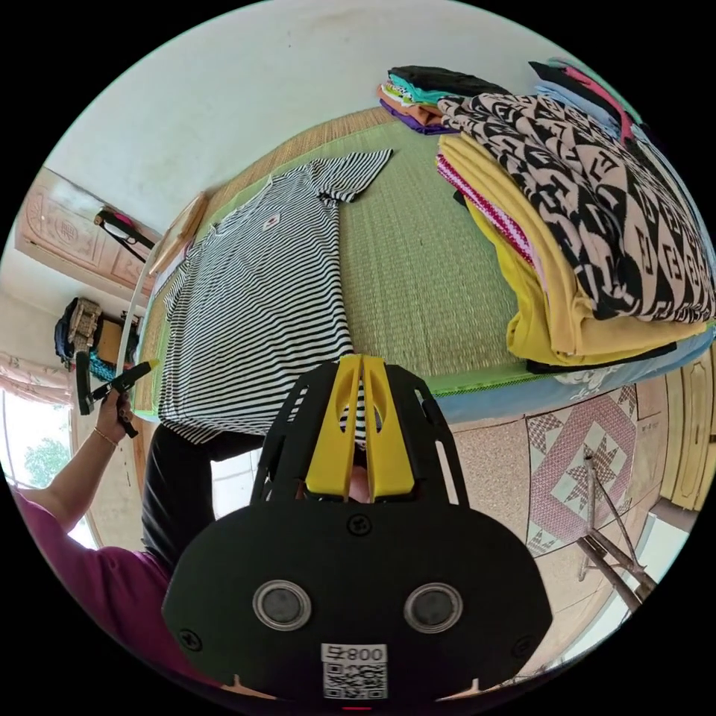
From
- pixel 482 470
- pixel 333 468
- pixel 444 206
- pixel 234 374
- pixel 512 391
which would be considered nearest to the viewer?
pixel 333 468

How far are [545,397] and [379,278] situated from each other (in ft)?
0.908

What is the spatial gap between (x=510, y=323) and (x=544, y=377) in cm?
8.1

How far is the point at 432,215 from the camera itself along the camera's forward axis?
26.9 centimetres

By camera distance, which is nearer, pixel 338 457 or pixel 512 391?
pixel 338 457

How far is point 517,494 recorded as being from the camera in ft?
1.919

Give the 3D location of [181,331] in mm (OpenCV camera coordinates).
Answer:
(-530, -96, 477)

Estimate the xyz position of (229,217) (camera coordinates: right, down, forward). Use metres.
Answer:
(-0.452, -0.502, 0.525)

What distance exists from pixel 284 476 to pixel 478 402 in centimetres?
22.5

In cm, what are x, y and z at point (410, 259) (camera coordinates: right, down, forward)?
(7.0, -14.6, 26.8)

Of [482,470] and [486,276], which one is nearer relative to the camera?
[486,276]

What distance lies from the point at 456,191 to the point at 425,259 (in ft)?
0.462

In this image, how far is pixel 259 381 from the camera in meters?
0.310

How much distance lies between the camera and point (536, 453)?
0.592 metres

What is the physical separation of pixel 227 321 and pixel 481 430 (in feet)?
2.863

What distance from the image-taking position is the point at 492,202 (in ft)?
0.525

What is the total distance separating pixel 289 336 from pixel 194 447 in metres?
0.457

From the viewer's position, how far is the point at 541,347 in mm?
149

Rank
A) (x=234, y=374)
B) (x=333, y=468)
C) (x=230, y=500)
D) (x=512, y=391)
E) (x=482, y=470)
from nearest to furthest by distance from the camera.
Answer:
(x=333, y=468) → (x=512, y=391) → (x=234, y=374) → (x=482, y=470) → (x=230, y=500)

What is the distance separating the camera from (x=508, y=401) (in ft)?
0.699

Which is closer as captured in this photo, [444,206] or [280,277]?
[444,206]

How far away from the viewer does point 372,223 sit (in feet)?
1.010

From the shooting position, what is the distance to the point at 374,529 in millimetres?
43
